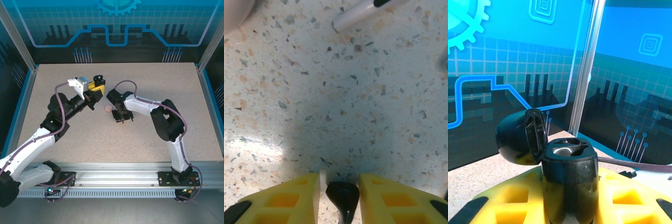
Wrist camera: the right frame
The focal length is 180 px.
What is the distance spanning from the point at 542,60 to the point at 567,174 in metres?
0.672

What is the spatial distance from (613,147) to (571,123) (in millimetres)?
249

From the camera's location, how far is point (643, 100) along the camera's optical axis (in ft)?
2.345

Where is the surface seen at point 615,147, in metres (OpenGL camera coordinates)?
(0.259, -0.167, -0.838)

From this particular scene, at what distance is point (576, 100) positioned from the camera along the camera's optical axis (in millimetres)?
916

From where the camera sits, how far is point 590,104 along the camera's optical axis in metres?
0.896

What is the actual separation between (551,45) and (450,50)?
0.348m

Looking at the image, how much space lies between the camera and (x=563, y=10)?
67.3 centimetres

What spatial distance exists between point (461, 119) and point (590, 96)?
1.857 feet

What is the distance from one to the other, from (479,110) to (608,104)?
53.5 centimetres

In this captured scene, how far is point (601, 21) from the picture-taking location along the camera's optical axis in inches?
30.89

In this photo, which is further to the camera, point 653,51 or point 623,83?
point 623,83

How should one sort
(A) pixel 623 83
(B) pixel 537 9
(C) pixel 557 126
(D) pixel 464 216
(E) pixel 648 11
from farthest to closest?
(C) pixel 557 126, (A) pixel 623 83, (E) pixel 648 11, (B) pixel 537 9, (D) pixel 464 216

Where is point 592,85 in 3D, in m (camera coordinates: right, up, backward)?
(0.159, 0.129, -0.869)

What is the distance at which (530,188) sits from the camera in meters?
0.068

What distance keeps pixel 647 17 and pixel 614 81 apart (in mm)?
270

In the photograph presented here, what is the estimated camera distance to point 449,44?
465mm

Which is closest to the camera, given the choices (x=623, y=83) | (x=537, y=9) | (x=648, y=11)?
(x=537, y=9)

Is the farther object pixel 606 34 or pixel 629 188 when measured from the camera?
pixel 606 34

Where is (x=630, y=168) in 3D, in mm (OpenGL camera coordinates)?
(285, -229, -717)

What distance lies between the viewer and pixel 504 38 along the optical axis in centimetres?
55.9

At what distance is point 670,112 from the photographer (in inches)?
25.69

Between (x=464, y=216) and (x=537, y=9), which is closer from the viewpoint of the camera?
(x=464, y=216)
